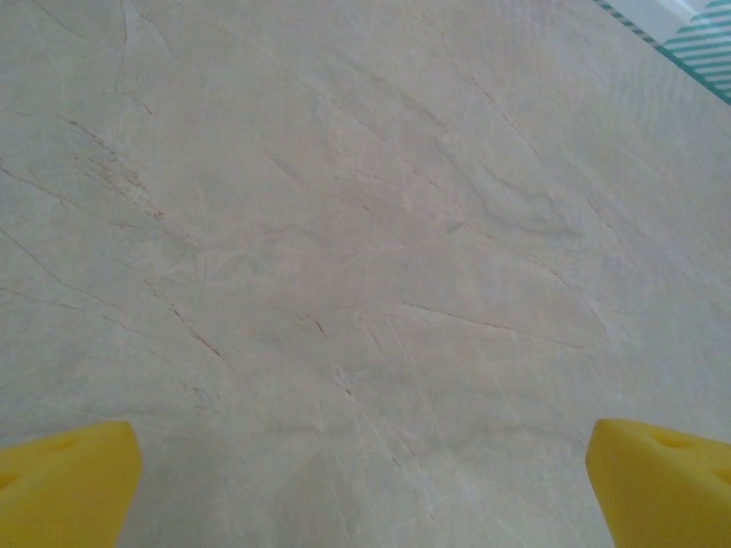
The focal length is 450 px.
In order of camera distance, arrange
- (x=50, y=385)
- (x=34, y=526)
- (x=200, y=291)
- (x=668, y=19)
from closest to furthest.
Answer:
(x=34, y=526) < (x=50, y=385) < (x=200, y=291) < (x=668, y=19)

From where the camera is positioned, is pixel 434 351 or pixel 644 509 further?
pixel 434 351

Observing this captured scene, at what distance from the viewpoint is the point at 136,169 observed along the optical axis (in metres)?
0.177

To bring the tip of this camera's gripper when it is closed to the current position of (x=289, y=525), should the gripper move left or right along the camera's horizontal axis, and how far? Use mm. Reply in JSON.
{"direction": "left", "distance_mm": 24}

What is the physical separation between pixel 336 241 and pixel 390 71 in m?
0.114

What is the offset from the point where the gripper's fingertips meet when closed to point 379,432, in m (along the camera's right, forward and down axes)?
(0.007, 0.079, 0.025)

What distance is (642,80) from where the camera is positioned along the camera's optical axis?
34.4 centimetres

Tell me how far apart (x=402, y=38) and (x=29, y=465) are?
10.54 inches

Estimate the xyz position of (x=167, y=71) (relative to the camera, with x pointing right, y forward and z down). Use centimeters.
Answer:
(-8.5, 19.8, -9.1)

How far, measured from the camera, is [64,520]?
7.2 cm

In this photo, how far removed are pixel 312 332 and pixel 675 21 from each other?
0.430 metres

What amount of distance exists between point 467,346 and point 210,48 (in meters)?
0.183

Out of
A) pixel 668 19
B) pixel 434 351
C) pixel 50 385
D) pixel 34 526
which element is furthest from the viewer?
pixel 668 19

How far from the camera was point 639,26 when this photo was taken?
395 mm

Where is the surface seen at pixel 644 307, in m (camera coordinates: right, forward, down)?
(0.160, 0.250, 0.018)

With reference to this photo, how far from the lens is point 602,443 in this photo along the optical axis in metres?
0.089

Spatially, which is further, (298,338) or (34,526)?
(298,338)

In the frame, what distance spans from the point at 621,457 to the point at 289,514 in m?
0.110

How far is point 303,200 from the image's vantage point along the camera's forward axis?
19.8 cm

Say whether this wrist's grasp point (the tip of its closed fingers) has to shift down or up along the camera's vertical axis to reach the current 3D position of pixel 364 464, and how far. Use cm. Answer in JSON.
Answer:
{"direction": "down", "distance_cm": 3.5}

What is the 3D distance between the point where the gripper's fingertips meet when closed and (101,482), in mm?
49

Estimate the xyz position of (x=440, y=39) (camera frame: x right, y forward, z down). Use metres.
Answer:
(0.050, 0.275, -0.146)

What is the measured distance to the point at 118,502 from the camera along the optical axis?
0.286 feet

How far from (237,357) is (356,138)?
0.400ft

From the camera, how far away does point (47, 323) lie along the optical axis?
5.77 inches

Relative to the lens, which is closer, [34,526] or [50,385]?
[34,526]

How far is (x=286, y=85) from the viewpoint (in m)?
0.219
